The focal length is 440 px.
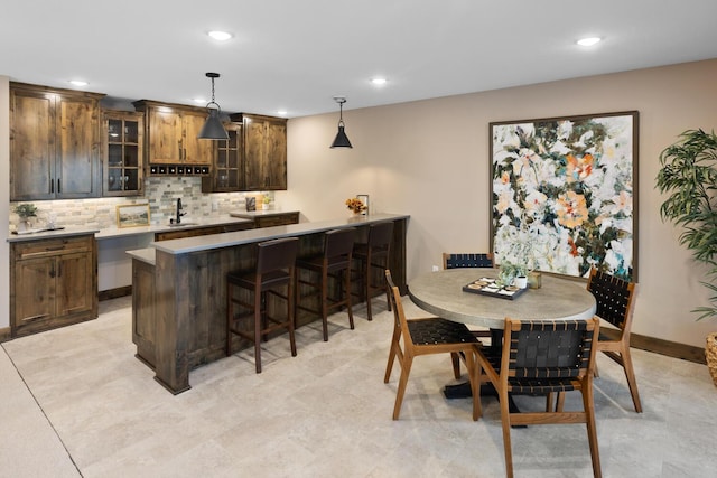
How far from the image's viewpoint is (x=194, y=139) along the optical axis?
19.0ft

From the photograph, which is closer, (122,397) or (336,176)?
(122,397)

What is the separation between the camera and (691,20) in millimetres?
2652

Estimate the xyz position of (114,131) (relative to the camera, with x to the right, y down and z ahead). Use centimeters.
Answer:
(-282, -124, 514)

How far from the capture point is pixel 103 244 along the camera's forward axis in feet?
17.6

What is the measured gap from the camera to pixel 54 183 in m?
4.55

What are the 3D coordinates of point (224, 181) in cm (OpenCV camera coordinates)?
(-190, -81, 629)

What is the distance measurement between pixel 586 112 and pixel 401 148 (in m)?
2.12

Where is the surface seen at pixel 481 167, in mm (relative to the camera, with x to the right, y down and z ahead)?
(1335, -781, 4832)

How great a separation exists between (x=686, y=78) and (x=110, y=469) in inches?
190

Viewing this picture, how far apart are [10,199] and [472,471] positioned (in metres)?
4.60

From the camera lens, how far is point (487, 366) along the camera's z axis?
8.15ft

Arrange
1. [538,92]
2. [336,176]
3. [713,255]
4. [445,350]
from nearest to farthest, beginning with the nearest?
[445,350] → [713,255] → [538,92] → [336,176]

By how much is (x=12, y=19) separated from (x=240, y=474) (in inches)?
115

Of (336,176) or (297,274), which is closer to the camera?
(297,274)

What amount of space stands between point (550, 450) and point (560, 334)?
2.56 feet

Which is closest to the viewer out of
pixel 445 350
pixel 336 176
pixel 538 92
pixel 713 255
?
pixel 445 350

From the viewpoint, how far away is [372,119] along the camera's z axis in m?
5.79

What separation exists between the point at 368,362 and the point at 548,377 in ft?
5.43

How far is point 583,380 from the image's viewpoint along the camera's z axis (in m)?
2.25

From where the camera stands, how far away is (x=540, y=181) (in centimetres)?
439

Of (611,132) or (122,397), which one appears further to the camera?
(611,132)

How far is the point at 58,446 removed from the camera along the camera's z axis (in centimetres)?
250
